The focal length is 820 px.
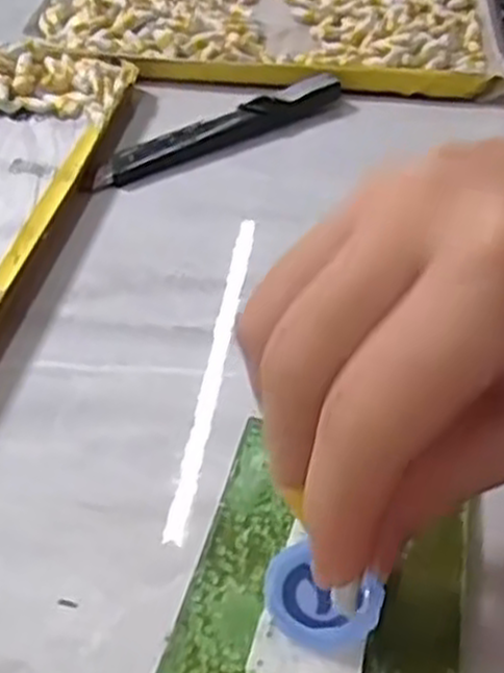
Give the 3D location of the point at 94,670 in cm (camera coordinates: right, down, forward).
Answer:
(-3.7, 7.8, 19.1)

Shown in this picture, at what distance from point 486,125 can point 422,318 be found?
0.277m

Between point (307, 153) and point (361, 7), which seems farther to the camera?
point (361, 7)

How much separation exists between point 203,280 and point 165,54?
162mm

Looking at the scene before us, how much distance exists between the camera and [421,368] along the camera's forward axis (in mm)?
145

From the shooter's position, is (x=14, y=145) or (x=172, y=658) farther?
(x=14, y=145)

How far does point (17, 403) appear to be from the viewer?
0.250 meters

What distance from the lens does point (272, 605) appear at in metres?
0.196

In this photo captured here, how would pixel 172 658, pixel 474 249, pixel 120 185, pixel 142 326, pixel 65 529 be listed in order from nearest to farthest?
1. pixel 474 249
2. pixel 172 658
3. pixel 65 529
4. pixel 142 326
5. pixel 120 185

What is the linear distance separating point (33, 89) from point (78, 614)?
10.04 inches

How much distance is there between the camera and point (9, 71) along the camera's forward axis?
0.378 meters

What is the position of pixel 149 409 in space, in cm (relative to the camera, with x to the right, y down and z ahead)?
(-3.1, 2.2, 24.8)

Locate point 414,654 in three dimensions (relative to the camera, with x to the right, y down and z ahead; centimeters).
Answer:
(3.7, 7.3, 19.1)

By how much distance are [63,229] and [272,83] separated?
144 mm

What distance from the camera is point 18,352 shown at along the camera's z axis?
0.872ft

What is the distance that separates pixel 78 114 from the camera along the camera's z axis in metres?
0.371

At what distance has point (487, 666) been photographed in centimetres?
19.5

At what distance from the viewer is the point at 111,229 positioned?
314 millimetres

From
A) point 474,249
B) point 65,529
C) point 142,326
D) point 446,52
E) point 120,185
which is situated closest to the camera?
point 474,249

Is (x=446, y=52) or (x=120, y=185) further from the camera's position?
(x=446, y=52)

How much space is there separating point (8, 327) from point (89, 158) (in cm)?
9.9

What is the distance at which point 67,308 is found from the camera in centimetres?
28.2

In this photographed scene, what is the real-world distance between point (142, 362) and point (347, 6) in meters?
0.278
